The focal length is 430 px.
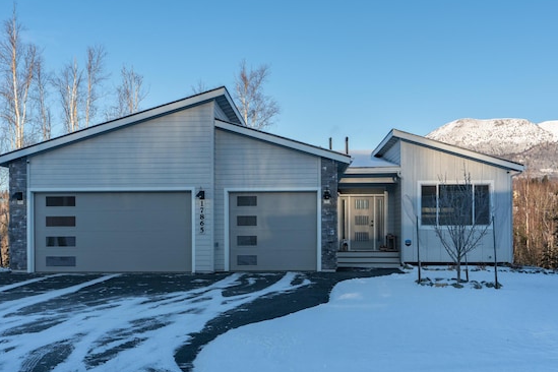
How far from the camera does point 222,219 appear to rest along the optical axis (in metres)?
11.6

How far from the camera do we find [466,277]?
1040 cm

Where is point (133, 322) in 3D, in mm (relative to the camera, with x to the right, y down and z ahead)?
(-2105, 1979, 6080)

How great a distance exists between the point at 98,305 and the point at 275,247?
17.6ft

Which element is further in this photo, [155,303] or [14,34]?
[14,34]

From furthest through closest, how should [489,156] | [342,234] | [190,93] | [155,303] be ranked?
[190,93]
[342,234]
[489,156]
[155,303]

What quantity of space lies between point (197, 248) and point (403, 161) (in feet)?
21.8

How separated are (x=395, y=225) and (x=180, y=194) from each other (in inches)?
276

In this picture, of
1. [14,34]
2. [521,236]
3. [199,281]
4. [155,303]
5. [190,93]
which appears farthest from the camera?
[521,236]

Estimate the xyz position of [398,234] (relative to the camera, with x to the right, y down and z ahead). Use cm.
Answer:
(376, 152, 1348)

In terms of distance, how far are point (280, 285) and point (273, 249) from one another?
7.42 ft

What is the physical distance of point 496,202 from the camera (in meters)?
12.5

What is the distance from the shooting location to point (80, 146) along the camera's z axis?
37.5ft

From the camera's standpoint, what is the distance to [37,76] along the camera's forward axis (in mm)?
19335

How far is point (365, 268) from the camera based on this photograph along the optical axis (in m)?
12.3

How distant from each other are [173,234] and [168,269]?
0.97 metres

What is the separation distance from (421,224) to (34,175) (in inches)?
437

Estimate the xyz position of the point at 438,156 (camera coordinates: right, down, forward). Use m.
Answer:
(4.76, -0.89, 12.85)

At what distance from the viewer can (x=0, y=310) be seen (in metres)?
6.87

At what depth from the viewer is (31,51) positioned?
18.8 metres

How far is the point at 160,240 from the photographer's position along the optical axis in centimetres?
1141

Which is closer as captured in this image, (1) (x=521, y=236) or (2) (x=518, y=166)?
(2) (x=518, y=166)
